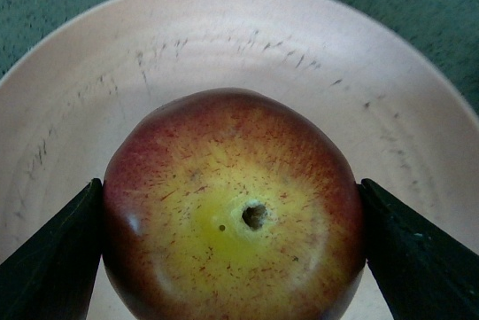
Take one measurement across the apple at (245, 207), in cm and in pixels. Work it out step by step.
Actual size: about 6.4 cm
Edges: (103, 207), (361, 207)
Size in pixels = 361 - 103 = 258 px
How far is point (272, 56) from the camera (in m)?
0.185
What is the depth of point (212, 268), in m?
0.074
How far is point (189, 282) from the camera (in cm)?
7.4
